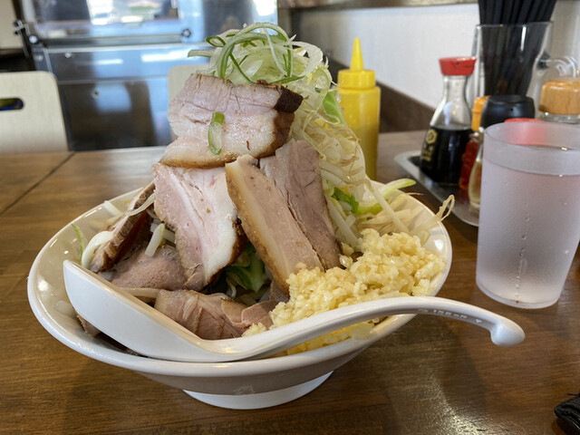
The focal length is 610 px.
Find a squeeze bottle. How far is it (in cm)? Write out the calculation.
Pixel: (362, 105)
Edges: (354, 40), (374, 178)
Apparent span = sqrt((374 - 354)^2 + (178 - 40)^2) = 139 px
True span ≈ 12.3 cm
Distance = focal length * true span / apparent span = 610 * 12.3 / 139 = 54.0 cm
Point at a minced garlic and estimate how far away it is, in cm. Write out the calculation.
Pixel: (358, 284)
Edges: (246, 333), (429, 251)
Apparent span = sqrt((429 - 246)^2 + (333 - 251)^2) = 201 px
True span ≈ 10.1 cm
Distance = focal length * true span / apparent span = 610 * 10.1 / 201 = 30.7 cm
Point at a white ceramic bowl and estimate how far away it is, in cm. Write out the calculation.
Pixel: (202, 377)
Edges: (32, 308), (405, 323)
Apparent span = sqrt((405 - 32)^2 + (323 - 308)^2) = 373 px
True span ≈ 17.4 cm
Distance = focal length * true span / apparent span = 610 * 17.4 / 373 = 28.5 cm
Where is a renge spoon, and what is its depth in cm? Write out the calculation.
Pixel: (266, 343)
Edges: (74, 307), (520, 329)
Apparent span = sqrt((520 - 74)^2 + (329 - 307)^2) = 447 px
True span ≈ 20.0 cm
Distance = focal length * true span / apparent span = 610 * 20.0 / 447 = 27.3 cm
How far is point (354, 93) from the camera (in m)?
0.530
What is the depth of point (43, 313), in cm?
29.6
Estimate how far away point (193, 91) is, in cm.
35.0
